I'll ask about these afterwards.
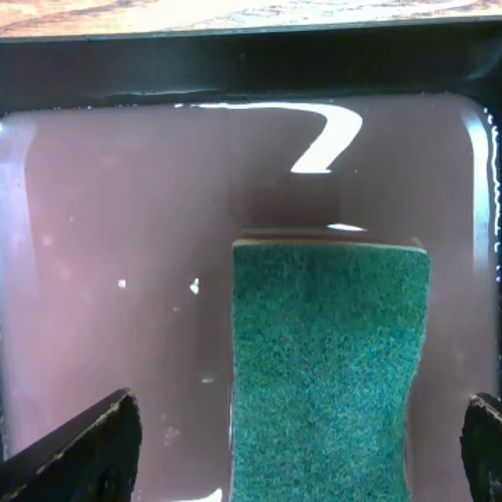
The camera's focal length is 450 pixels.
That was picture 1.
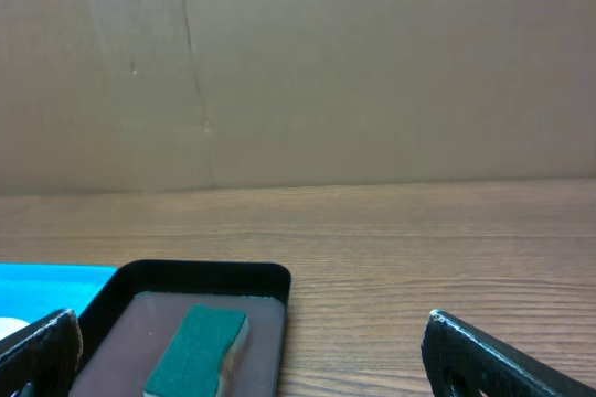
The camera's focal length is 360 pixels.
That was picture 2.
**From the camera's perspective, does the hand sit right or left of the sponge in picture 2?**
Right.

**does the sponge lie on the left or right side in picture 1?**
Right.

